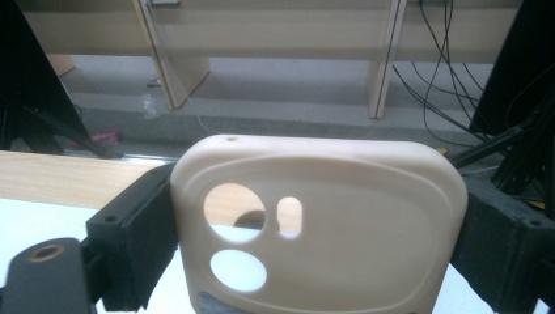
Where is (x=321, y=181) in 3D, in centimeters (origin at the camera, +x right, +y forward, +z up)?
(1.2, 7.5, -0.6)

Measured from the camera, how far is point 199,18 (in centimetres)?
138.5

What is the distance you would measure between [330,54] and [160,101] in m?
1.104

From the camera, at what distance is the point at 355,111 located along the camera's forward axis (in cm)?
165.8

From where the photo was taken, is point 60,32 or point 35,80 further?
point 60,32

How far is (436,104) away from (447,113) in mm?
105

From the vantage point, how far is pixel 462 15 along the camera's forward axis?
1174 mm

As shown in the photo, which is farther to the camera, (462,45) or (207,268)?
(462,45)

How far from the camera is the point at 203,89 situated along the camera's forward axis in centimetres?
192.0

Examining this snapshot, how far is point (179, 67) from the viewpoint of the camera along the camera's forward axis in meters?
1.677

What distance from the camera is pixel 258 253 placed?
86 millimetres

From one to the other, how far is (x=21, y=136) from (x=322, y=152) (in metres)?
1.676

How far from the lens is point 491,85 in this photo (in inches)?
40.54

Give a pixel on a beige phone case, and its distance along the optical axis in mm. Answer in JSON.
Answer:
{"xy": [321, 216], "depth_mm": 79}

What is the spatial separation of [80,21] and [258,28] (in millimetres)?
936

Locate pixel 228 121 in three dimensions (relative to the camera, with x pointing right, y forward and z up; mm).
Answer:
(-279, 1624, 206)

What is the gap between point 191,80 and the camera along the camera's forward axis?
6.044 ft

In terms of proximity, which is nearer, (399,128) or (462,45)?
(462,45)
